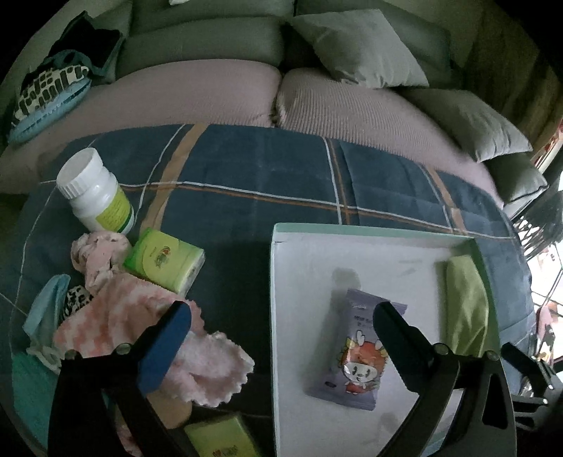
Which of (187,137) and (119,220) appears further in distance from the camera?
(187,137)

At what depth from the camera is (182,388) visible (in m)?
0.100

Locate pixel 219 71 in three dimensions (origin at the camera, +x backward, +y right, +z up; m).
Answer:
(-0.466, -0.178, 0.497)

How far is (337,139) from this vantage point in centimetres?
34.1

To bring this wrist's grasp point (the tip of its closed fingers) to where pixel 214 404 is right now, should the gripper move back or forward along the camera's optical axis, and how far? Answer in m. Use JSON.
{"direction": "back", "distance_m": 0.024}

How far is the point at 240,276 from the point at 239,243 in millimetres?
33

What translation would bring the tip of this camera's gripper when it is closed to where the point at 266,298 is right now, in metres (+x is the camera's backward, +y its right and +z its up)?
(-0.048, -0.012, -0.014)

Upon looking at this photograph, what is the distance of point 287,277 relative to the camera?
0.188 meters

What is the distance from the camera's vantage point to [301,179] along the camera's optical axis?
25.1cm

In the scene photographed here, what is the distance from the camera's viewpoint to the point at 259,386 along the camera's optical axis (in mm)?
141

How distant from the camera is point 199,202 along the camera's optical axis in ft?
0.704

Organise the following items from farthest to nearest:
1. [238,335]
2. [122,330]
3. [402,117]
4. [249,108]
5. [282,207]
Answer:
1. [402,117]
2. [249,108]
3. [282,207]
4. [238,335]
5. [122,330]

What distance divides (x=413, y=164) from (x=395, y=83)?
0.445 meters

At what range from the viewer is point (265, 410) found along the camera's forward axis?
0.131m

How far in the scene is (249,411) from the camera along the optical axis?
12.9cm

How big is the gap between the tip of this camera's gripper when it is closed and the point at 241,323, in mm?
57

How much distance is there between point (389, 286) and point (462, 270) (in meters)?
0.119

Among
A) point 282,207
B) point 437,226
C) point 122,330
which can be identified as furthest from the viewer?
point 437,226

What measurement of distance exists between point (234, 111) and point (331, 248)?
0.331 metres

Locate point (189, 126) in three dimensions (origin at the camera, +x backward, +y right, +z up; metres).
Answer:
(-0.292, -0.147, 0.187)

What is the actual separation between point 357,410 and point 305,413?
0.046 metres

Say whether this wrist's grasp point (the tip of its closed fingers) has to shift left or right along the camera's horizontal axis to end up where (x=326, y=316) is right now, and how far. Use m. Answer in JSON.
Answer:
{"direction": "right", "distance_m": 0.039}

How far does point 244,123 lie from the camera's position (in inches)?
13.66

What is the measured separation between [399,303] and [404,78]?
0.747 metres

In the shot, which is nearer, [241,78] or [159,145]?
[159,145]

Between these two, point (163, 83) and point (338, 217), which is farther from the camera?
point (163, 83)

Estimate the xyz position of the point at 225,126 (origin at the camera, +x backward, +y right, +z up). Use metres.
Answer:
(-0.296, -0.087, 0.180)
